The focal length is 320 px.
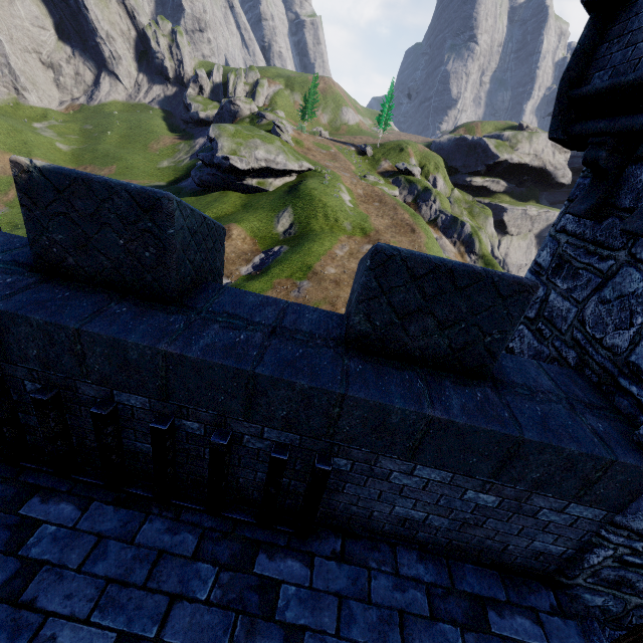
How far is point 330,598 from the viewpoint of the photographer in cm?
272

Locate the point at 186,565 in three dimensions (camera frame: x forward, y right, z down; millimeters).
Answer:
(2711, -1139, 2054)

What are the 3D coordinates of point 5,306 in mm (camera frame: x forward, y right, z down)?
(2479, -2436, -112)

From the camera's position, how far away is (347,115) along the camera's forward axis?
7344cm

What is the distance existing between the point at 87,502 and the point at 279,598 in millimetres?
1947

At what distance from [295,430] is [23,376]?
7.89 feet

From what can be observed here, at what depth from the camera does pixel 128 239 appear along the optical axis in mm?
2742

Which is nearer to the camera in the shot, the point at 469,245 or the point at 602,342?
the point at 602,342

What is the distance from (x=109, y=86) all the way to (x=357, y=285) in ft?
304

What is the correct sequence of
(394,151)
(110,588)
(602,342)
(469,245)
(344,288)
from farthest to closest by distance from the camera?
(394,151) → (469,245) → (344,288) → (602,342) → (110,588)

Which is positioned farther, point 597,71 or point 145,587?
point 597,71

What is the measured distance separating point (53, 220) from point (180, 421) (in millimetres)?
2029

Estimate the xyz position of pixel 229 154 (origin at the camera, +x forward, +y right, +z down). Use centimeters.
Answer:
(3822, -1093, -1989)

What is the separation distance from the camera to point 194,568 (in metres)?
2.70

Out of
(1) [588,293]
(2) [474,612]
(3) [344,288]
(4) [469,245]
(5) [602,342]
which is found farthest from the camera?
(4) [469,245]

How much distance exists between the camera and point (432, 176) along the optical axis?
59.5 meters

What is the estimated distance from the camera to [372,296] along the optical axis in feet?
8.90

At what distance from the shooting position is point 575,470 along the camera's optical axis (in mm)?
2508

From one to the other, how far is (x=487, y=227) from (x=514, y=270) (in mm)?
15192

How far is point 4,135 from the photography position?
166ft

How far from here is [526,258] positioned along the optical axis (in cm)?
6694

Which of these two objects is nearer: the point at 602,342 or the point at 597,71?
the point at 602,342

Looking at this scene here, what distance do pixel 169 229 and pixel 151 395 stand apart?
139cm
